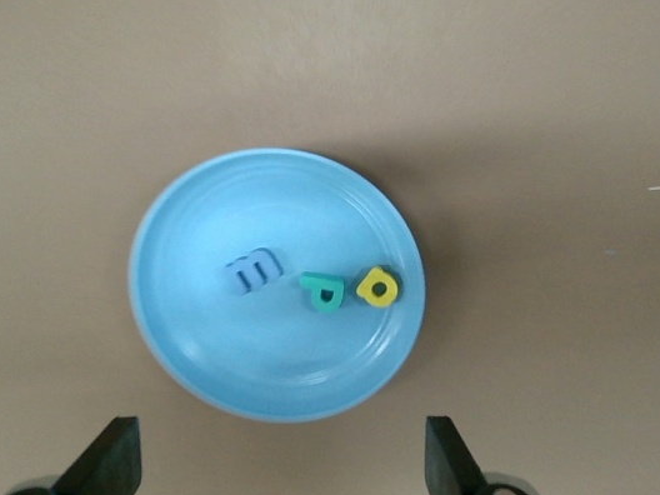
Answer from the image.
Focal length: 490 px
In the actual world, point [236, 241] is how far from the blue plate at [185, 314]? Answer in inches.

approximately 2.6 in

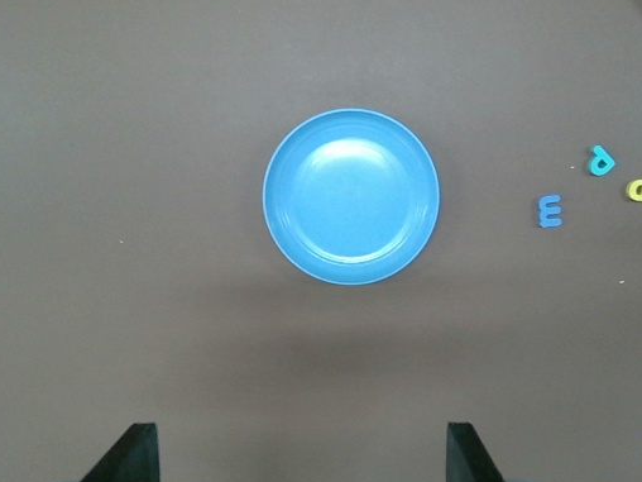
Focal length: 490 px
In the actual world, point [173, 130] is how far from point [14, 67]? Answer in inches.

approximately 7.8 in

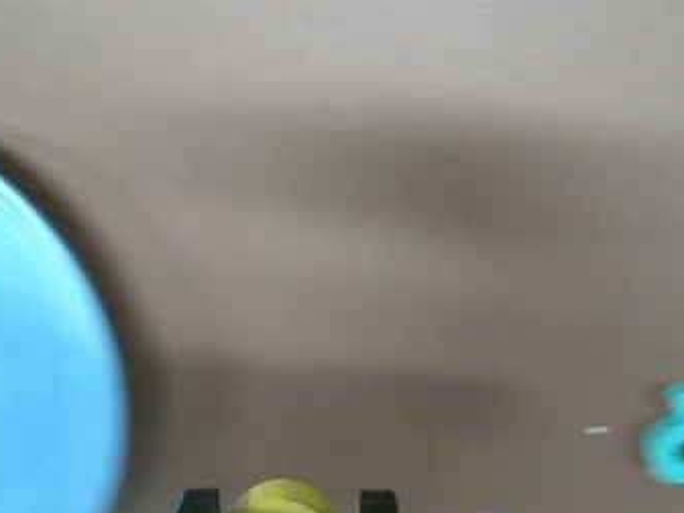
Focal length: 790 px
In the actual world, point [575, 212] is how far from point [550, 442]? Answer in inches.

approximately 3.2 in

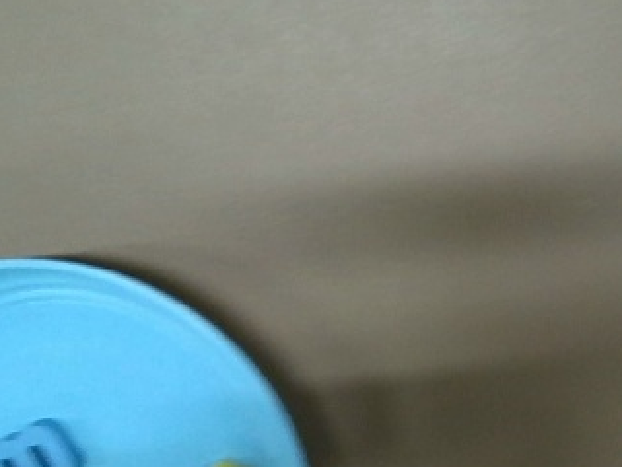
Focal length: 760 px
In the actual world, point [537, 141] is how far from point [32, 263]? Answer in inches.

approximately 7.2 in

